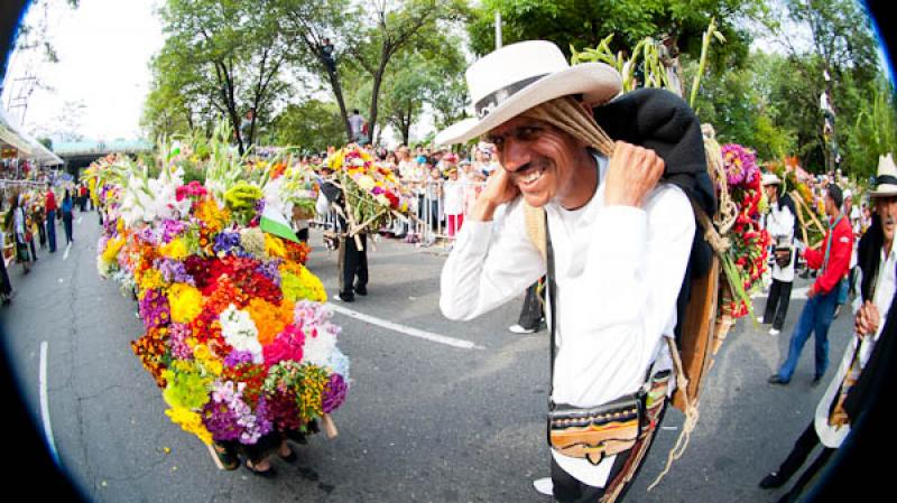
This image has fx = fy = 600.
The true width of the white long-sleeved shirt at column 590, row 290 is 60 cm.
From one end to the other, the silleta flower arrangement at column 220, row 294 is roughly 158 cm.
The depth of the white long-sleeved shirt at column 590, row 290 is 151 cm.
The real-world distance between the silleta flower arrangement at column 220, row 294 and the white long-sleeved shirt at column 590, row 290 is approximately 197 cm.
